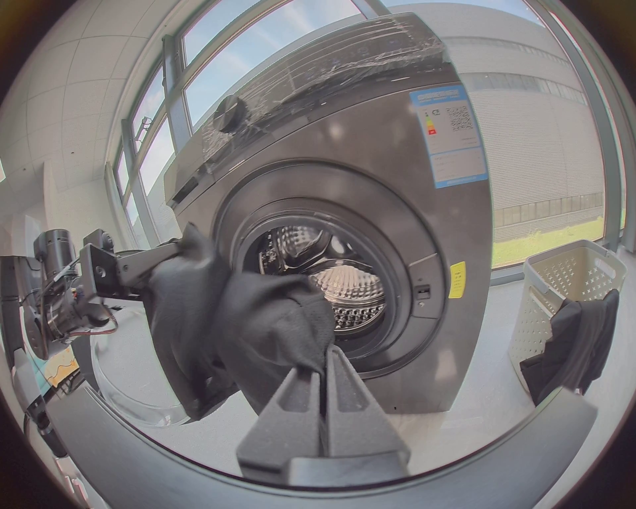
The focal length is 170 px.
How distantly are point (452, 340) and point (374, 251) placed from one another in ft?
0.682

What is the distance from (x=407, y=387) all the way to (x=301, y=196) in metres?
0.442

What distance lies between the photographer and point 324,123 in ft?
0.553

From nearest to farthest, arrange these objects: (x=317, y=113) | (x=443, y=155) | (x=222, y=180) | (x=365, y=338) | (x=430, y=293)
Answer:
(x=443, y=155) → (x=317, y=113) → (x=430, y=293) → (x=222, y=180) → (x=365, y=338)

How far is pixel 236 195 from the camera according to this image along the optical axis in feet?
0.844

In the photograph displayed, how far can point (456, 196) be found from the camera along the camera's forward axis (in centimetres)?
15.2

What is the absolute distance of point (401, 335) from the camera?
0.835 feet

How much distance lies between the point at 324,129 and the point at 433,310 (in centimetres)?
28.2

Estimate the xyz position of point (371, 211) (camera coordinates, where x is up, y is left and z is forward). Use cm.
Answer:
(5.2, -6.4, 20.2)

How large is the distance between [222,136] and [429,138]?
0.916 feet

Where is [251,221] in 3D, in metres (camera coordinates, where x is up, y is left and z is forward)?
(0.053, 0.111, 0.272)

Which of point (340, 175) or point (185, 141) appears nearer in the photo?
point (340, 175)

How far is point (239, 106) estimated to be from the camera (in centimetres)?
18.2

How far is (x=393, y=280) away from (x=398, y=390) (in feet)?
0.985

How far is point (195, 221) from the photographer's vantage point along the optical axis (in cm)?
31.6

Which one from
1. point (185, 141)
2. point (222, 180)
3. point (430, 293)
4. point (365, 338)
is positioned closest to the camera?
point (430, 293)

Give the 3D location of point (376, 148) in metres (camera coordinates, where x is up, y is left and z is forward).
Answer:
(0.114, -0.063, 0.164)

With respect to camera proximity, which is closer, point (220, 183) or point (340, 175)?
point (340, 175)

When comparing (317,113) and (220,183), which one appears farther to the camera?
(220,183)

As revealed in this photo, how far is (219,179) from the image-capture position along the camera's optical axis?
0.820 feet

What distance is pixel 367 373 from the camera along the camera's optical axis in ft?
1.035

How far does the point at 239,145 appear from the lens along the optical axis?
0.690 feet

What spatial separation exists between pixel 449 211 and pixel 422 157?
0.067m
